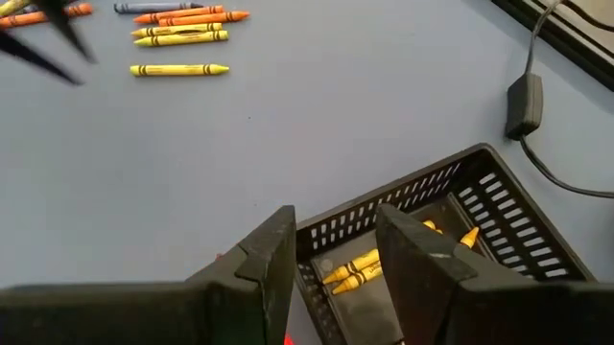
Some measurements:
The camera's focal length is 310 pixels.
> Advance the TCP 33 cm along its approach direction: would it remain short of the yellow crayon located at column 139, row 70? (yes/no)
No.
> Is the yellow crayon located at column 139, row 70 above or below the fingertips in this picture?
Above.
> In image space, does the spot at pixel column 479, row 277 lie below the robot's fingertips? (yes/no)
Yes.
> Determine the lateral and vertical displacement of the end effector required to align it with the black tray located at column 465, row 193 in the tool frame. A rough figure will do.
Right by 11 cm / down by 4 cm.
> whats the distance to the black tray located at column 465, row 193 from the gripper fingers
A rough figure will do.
17 cm.
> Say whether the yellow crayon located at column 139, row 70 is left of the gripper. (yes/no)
Yes.
